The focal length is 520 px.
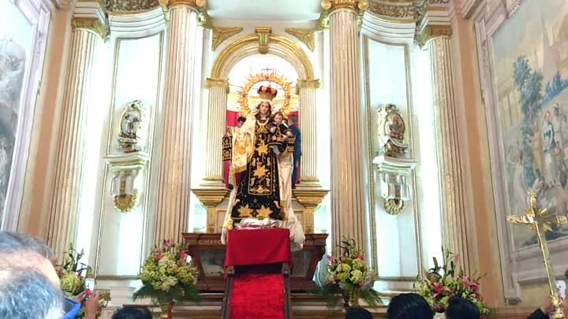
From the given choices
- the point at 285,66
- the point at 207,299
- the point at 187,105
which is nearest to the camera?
the point at 207,299

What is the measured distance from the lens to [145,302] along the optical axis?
812 cm

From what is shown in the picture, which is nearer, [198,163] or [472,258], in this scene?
[472,258]

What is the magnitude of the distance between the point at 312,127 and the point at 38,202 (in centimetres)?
503

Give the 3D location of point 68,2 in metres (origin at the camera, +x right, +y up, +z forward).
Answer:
(-3.94, 2.87, 9.55)

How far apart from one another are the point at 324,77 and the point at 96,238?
5250 millimetres

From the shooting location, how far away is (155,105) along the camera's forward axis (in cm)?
988

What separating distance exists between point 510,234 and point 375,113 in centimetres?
344

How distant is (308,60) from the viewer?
10.5 meters

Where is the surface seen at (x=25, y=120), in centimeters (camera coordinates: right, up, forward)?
(-409, 61, 827)

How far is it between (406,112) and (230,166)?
156 inches

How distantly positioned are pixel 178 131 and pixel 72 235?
2.44 meters

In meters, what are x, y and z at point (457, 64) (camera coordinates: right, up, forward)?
(3.10, 1.71, 9.37)

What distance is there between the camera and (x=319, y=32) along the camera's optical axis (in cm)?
1067

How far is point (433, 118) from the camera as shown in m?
9.38

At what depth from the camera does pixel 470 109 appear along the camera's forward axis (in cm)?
903

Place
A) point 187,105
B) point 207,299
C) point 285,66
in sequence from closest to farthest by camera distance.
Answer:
point 207,299
point 187,105
point 285,66

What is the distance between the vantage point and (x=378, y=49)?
1046 cm

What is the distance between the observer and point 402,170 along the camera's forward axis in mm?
9703

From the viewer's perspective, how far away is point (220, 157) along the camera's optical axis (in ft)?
32.7

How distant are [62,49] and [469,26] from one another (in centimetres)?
729
